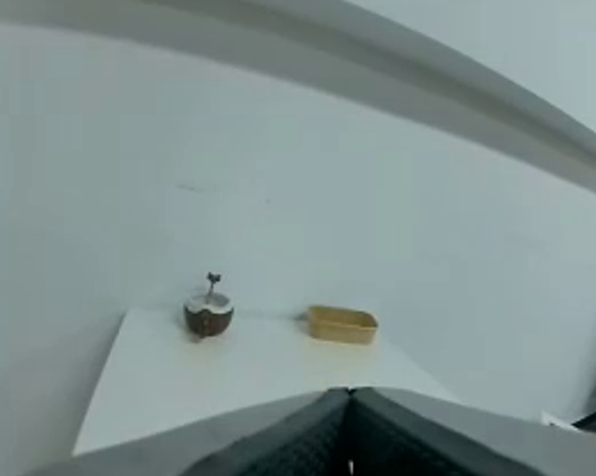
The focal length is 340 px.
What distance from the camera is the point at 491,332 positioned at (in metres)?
1.125

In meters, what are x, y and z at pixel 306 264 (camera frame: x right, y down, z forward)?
(0.020, 0.067, 0.874)

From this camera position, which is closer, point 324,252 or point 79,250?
point 79,250

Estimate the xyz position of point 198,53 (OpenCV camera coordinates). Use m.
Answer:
(-0.232, -0.410, 0.714)

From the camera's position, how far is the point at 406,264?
0.959m

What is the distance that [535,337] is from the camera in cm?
121.8

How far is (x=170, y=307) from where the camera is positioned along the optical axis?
2.632ft

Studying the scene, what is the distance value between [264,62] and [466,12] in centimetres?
52.7

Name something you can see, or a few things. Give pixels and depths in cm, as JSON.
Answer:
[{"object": "desk", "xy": [182, 374], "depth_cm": 56.0}]

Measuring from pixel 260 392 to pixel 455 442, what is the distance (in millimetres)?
547

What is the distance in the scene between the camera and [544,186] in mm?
1076

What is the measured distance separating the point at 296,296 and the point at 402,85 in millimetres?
631

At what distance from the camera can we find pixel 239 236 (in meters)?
0.818

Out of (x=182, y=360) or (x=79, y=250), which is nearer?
(x=182, y=360)

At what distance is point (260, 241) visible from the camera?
0.834 metres

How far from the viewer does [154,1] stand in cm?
66.3

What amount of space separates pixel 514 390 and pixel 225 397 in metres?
1.317

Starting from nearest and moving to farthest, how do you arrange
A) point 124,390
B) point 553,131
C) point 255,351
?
1. point 124,390
2. point 255,351
3. point 553,131
